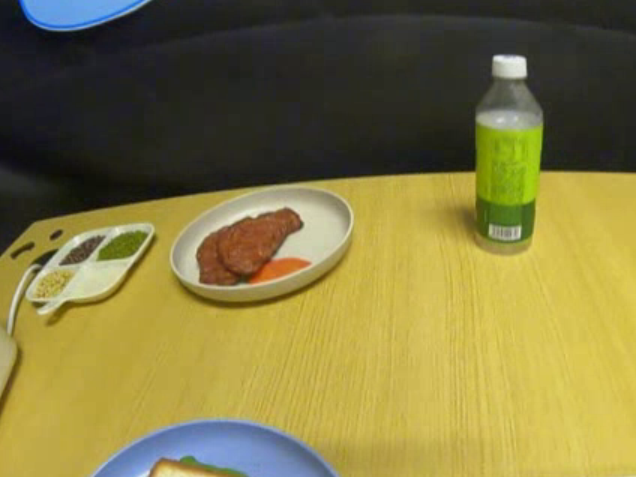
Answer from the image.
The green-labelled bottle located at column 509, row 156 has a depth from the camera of forty centimetres.
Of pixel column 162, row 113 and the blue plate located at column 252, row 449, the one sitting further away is pixel column 162, row 113.
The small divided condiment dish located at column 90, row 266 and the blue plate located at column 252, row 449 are forty centimetres apart.
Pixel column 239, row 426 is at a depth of thirty centimetres.
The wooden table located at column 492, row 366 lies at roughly thirty-four centimetres from the camera.
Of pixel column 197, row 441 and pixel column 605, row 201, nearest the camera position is pixel column 197, row 441.
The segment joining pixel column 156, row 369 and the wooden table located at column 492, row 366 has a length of twenty-nine centimetres.
